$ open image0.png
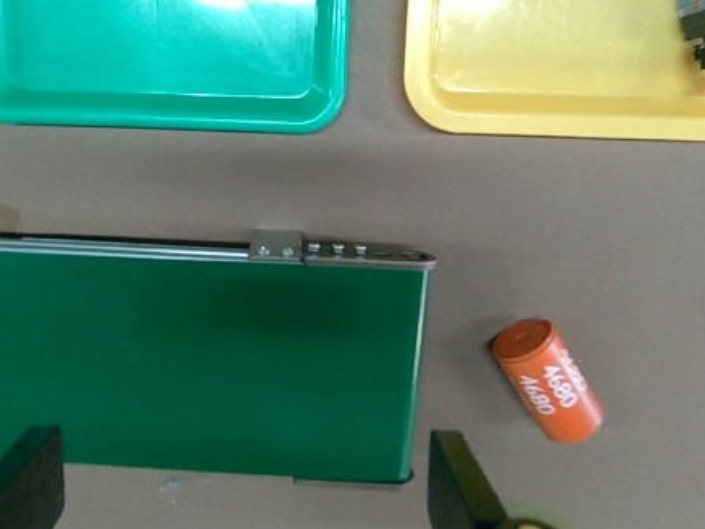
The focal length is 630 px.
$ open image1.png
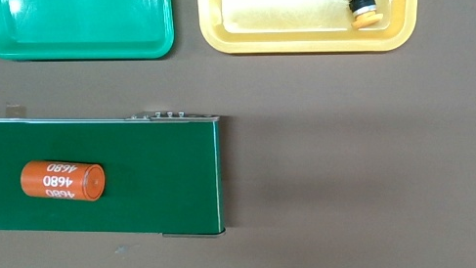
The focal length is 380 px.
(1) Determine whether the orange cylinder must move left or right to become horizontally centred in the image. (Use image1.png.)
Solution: Right.
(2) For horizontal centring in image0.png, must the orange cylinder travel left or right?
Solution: Left.
